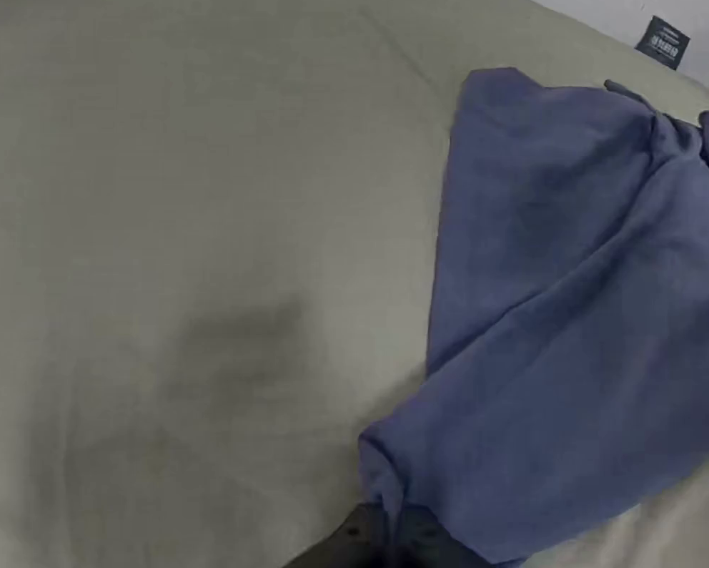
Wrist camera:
Question: Estimate the distance between the camera and the surface at [277, 412]. Answer in mm. A rough figure will do. Leave out the unit.
Answer: 129

Question: How far from the camera would you say the surface at [278, 539] is? Answer in mm. A rough figure will do. Leave out the unit.
Answer: 106

Question: Need the farther of the surface at [219, 50] and the surface at [422, 565] from the camera.
Answer: surface at [219, 50]

Question: Which one is farther, camera-wise: the surface at [139, 319] or the surface at [226, 255]?
Answer: surface at [226, 255]

Question: What distance separates the surface at [669, 382] from the camera? Answer in mm. A rough figure will do. Leave out the unit.
Answer: 157

Question: Distance, the surface at [278, 539] to the surface at [139, 319]? Answer in mm. A rough figure will do. Leave out the unit.
Answer: 93

Question: Distance, the surface at [226, 255] to the surface at [422, 565]? Answer in mm. A rough figure will do. Leave out the unit.
Answer: 135

